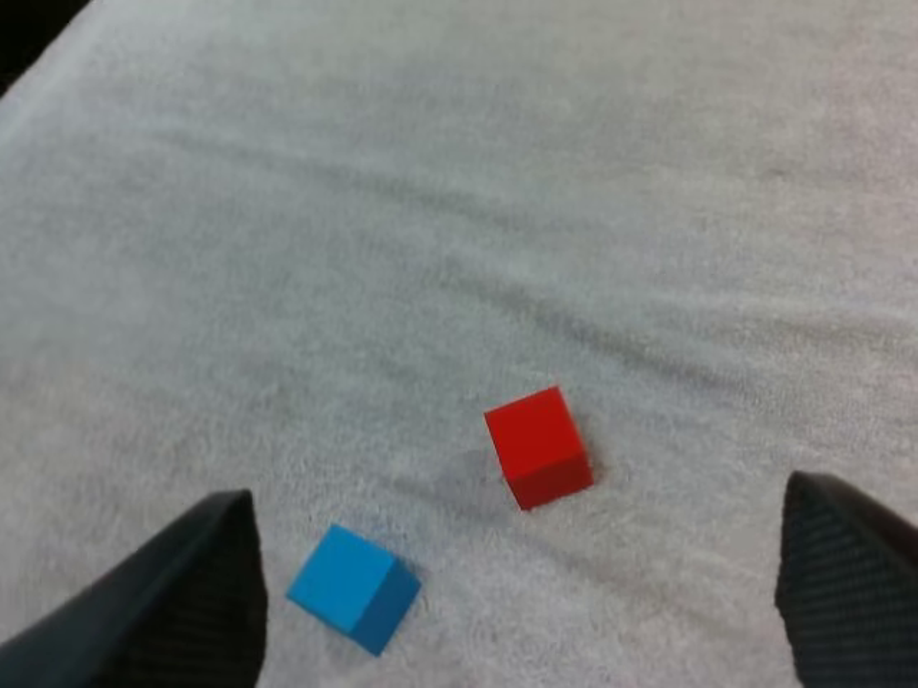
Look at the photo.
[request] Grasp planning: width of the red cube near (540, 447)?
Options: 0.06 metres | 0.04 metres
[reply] 0.04 metres
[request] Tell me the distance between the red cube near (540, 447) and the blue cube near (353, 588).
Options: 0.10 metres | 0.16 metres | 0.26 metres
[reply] 0.10 metres
